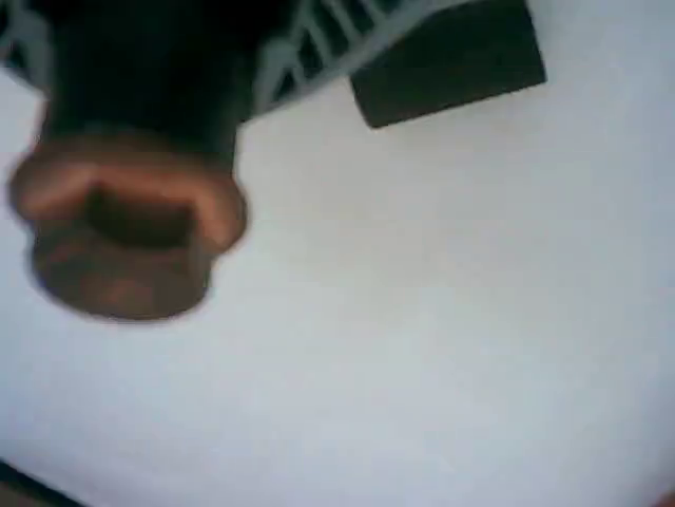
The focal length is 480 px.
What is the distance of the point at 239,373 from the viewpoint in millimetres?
235

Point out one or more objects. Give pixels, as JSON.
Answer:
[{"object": "bolt", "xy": [128, 233]}, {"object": "lone black sleeve", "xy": [448, 63]}]

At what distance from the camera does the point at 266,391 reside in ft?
0.771

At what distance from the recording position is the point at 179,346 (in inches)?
9.30

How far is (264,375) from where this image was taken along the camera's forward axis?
9.24 inches
